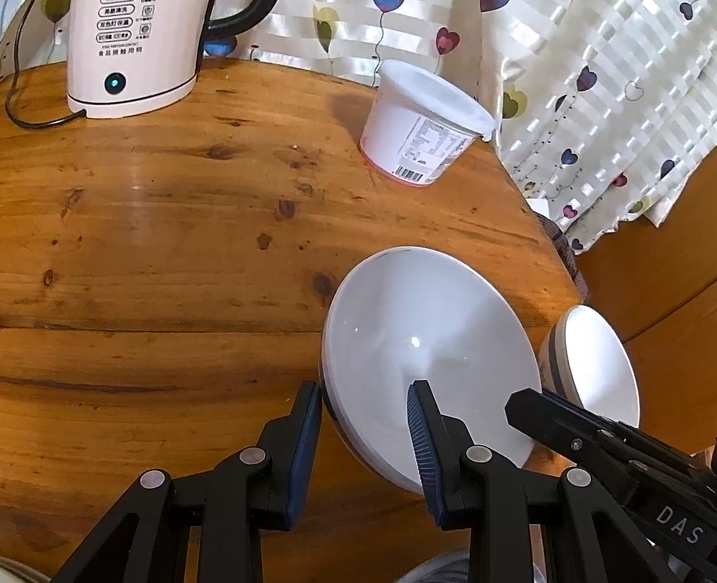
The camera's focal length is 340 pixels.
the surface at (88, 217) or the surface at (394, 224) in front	surface at (88, 217)
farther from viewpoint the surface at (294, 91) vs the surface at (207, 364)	surface at (294, 91)
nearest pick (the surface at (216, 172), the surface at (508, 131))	surface at (216, 172)
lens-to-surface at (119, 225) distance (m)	0.169
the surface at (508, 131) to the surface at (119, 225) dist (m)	0.637
